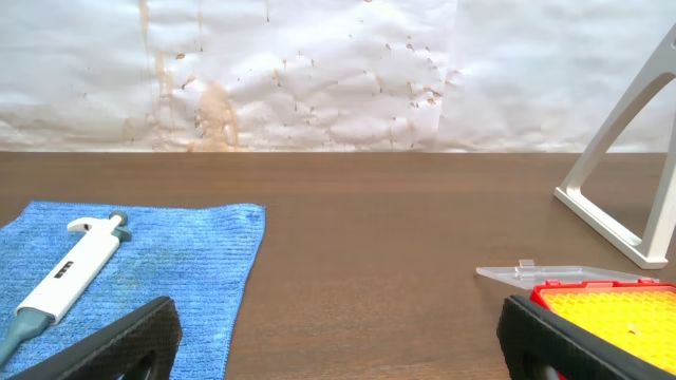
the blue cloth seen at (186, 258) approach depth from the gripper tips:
8 inches
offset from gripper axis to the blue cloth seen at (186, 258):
Left: 7 inches, down: 6 inches
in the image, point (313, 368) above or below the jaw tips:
Below
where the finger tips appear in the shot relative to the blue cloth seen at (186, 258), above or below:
Below
